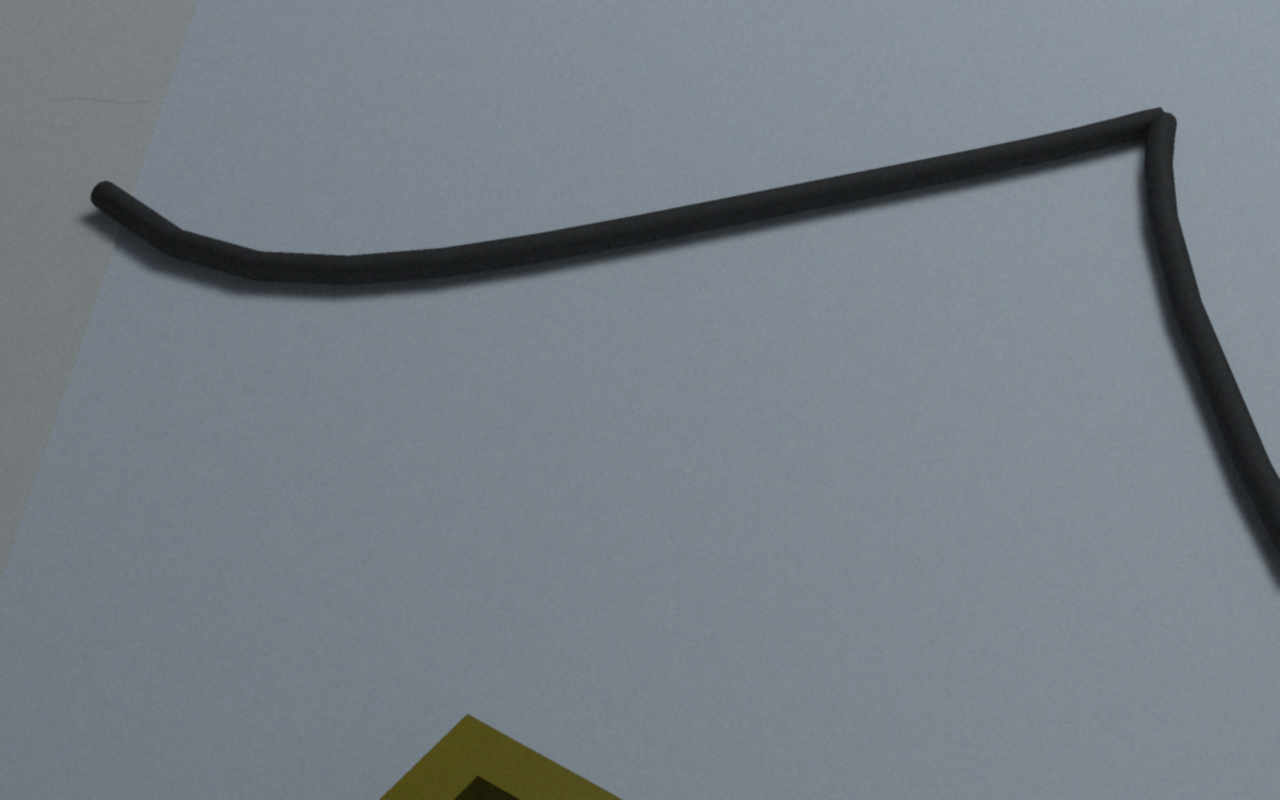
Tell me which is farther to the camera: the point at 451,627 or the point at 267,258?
the point at 267,258

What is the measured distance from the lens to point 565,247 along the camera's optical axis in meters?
0.342

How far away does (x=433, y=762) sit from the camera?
23.9cm

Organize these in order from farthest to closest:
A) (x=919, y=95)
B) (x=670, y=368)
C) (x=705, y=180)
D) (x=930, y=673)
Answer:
(x=919, y=95), (x=705, y=180), (x=670, y=368), (x=930, y=673)

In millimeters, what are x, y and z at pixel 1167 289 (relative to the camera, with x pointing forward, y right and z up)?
(340, 87, 18)

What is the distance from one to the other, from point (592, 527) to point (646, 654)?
26mm

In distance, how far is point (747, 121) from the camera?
1.255 ft

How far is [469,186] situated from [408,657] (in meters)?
0.115

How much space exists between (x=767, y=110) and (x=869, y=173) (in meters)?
0.034

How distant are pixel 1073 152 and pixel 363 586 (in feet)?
0.539

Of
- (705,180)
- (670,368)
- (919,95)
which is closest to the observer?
(670,368)

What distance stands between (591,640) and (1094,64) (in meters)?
0.188

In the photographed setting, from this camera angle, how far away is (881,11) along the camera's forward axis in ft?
1.372

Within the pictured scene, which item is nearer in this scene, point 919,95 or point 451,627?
point 451,627

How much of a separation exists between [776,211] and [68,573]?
0.450 ft

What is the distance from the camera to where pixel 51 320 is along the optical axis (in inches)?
12.88

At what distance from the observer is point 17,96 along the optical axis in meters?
0.381

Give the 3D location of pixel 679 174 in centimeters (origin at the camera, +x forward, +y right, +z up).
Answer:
(36.7, 0.7, 4.0)

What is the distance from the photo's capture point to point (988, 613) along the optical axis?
282 millimetres

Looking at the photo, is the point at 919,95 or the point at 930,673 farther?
the point at 919,95

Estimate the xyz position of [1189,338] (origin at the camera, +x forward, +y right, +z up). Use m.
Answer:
(0.327, 0.088, 0.010)

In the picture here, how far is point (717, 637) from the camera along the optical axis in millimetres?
277

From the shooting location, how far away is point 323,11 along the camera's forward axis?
411 mm
